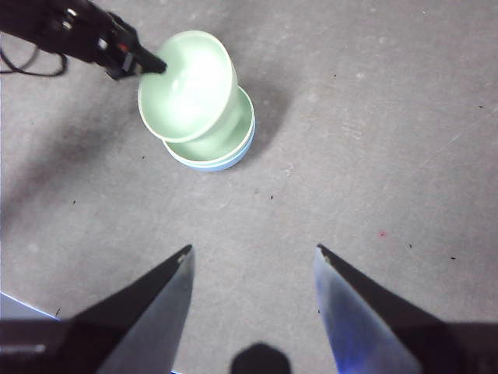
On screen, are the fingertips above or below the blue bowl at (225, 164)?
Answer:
In the image, the fingertips are below the blue bowl at (225, 164).
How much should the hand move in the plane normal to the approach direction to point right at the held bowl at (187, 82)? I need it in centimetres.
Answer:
To line the gripper up with the held bowl at (187, 82) in its own frame, it should move 8.4 cm to the left and 3.4 cm up.
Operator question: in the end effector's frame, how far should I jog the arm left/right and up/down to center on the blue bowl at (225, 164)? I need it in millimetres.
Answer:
Move 42 mm to the left and 75 mm down.
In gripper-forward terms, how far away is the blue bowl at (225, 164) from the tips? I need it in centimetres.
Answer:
The blue bowl at (225, 164) is 35.8 cm ahead.
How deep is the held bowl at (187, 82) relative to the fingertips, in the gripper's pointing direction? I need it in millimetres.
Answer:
Something like 353 mm.
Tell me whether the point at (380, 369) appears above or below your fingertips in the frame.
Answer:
The point at (380, 369) appears below the fingertips in the frame.
